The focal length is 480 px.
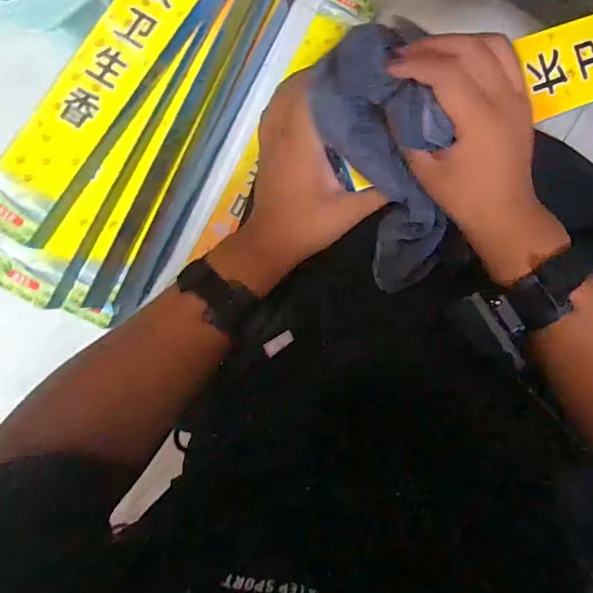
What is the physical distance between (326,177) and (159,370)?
7.46 inches

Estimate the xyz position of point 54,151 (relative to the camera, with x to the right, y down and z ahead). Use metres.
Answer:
(-0.244, -0.154, 0.504)

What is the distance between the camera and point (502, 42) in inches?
11.21

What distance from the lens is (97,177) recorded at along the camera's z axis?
0.510 metres

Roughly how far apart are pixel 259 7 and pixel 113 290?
1.327ft

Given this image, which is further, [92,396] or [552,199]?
[552,199]

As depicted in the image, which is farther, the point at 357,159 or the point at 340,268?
the point at 340,268

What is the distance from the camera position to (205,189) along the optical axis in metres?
0.678

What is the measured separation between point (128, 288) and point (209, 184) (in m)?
0.181

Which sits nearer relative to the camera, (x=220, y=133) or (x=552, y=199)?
(x=552, y=199)

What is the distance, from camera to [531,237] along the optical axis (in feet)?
1.039

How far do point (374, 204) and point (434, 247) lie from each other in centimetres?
6.8

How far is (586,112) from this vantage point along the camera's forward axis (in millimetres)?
607

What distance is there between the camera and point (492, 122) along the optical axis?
0.931 feet

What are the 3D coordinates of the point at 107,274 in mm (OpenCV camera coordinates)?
(-207, -32, 567)

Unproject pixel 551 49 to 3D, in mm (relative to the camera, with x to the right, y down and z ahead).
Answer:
(226, -219, 370)

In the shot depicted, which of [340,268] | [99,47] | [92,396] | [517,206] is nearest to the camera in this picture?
[517,206]

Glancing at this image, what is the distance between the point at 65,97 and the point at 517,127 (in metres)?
0.434

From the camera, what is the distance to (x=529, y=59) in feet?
1.211

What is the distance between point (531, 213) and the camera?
0.317m

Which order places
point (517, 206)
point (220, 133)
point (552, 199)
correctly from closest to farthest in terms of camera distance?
1. point (517, 206)
2. point (552, 199)
3. point (220, 133)

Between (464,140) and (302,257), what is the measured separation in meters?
0.155

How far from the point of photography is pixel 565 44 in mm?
371
